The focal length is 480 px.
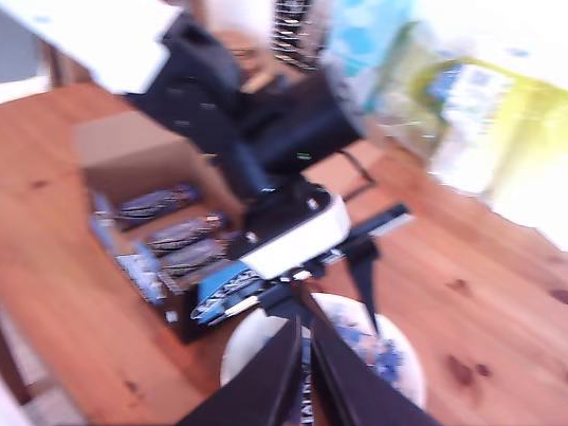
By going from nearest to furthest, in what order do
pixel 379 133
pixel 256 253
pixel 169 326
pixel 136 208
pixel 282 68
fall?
pixel 256 253 → pixel 169 326 → pixel 136 208 → pixel 379 133 → pixel 282 68

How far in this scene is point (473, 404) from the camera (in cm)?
48.4

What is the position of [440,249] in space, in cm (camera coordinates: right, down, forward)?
(22.0, 5.2, 66.7)

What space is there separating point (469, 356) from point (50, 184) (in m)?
0.588

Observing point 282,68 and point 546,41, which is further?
point 282,68

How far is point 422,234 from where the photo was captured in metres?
0.690

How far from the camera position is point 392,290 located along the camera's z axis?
0.596 metres

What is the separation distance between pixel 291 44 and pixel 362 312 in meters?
0.659

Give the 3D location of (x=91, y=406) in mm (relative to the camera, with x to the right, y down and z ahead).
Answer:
(-176, 177, 439)

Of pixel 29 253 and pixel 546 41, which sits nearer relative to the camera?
pixel 29 253

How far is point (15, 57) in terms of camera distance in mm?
1864

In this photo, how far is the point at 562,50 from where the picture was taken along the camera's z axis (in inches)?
27.74

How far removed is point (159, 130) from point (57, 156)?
190 mm

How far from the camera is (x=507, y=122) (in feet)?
2.258

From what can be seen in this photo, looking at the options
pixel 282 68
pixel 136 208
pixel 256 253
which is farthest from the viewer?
pixel 282 68

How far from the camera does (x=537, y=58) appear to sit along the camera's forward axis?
0.683 meters

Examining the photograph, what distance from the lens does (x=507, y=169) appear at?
2.374 feet

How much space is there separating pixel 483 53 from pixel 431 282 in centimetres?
33.7

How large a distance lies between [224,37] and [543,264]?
0.757 m

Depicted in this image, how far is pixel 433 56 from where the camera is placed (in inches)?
31.35

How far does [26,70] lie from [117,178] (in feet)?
5.200

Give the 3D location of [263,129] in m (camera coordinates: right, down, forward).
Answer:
(-0.014, -0.058, 0.335)

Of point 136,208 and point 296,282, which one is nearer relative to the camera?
point 296,282
